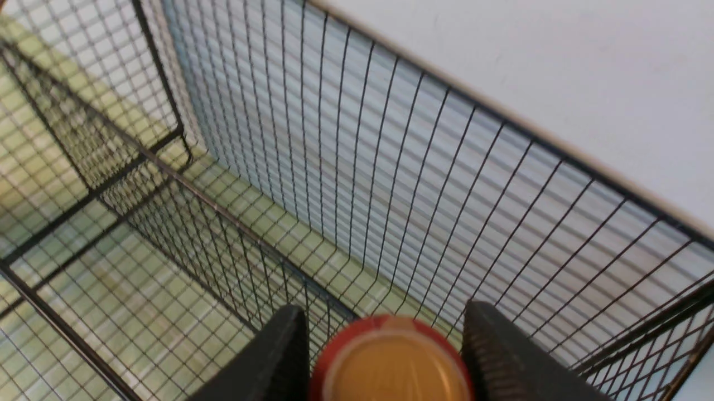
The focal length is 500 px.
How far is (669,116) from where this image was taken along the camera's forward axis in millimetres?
201

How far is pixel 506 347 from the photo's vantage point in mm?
91

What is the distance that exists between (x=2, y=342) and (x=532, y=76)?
1.432 ft

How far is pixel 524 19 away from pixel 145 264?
14.64 inches

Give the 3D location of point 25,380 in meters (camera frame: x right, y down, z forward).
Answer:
(-0.261, 0.130, 0.386)

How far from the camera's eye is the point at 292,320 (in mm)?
104

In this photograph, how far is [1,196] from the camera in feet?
1.585

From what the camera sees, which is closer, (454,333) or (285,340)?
(285,340)

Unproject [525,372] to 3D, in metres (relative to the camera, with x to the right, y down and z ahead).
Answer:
(0.026, 0.027, 0.083)

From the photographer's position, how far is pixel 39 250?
17.76 inches

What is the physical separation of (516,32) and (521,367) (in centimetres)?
17.4

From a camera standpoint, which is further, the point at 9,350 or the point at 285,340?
the point at 9,350

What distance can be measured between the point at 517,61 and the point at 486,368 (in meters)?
0.169

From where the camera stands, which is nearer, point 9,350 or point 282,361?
point 282,361

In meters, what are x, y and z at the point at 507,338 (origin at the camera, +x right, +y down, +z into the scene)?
(0.026, 0.024, 0.095)

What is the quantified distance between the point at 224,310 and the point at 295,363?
0.343m

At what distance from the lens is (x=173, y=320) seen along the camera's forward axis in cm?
41.6

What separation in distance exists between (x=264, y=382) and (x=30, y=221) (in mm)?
485

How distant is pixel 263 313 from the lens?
1.383ft

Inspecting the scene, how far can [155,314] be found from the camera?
1.372ft

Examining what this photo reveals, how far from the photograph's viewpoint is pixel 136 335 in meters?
0.408
